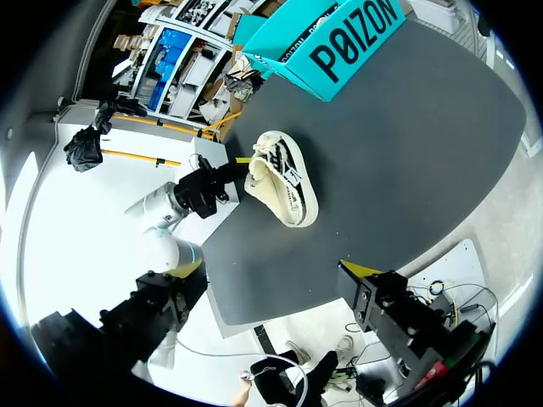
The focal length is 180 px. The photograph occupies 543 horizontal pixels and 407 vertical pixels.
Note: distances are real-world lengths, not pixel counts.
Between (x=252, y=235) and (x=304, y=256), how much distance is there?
0.616ft

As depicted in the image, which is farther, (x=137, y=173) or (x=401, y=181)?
(x=137, y=173)

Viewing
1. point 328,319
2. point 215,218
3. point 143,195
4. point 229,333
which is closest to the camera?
point 215,218

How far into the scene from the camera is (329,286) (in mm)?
326

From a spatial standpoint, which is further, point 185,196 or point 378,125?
point 185,196

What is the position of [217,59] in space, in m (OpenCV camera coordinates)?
(-0.673, -1.731, 1.578)

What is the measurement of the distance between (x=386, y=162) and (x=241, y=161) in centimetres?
29.0

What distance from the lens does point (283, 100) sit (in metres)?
0.472

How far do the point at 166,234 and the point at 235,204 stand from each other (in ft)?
0.853

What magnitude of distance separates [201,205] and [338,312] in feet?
3.934

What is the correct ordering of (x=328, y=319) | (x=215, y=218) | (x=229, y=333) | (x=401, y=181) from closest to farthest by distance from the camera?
1. (x=401, y=181)
2. (x=215, y=218)
3. (x=229, y=333)
4. (x=328, y=319)

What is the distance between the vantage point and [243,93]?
1708 mm

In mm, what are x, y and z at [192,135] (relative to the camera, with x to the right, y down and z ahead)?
(-1134, -940, 2202)

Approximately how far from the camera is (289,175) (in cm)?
35.7

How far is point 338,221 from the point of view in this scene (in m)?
0.331

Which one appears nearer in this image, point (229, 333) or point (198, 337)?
point (229, 333)

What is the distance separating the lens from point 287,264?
41.1 centimetres

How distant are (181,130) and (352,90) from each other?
2.182 m

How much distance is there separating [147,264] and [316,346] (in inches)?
56.85

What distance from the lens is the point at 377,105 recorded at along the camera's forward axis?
0.275 m

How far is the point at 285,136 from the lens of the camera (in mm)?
401

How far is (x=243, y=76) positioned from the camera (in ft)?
4.768

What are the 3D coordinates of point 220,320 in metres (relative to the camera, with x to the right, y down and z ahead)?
(-0.346, 0.773, 0.948)
